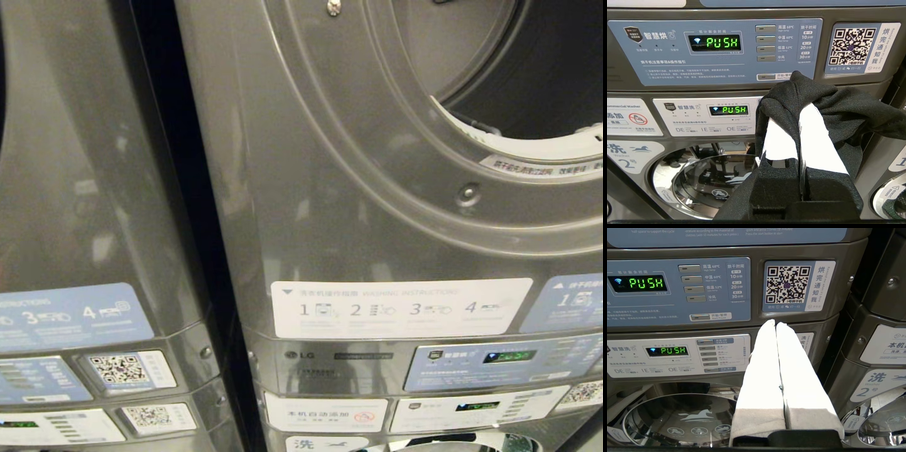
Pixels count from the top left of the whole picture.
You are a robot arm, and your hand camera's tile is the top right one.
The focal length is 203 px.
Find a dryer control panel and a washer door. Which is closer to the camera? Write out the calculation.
Dryer control panel: at (713, 49), depth ≈ 28.7 cm
Washer door: at (713, 180), depth ≈ 59.5 cm
Compare the depths: 28.7 < 59.5
Answer: dryer control panel
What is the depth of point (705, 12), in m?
0.249
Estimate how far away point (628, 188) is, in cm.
67.4
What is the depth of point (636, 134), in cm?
41.5
